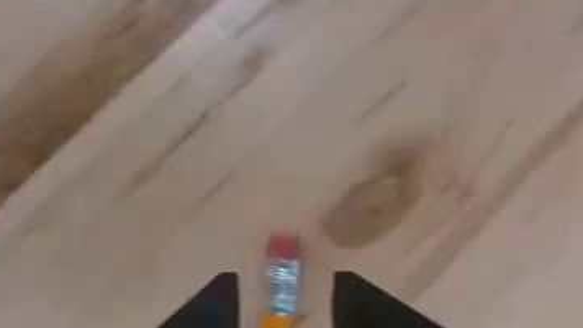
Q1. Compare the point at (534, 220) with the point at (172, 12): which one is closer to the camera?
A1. the point at (172, 12)

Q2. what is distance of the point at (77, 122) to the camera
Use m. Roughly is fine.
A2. 0.12 m

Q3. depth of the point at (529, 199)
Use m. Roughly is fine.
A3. 0.16 m

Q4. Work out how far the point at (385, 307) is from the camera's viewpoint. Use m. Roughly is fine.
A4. 0.09 m

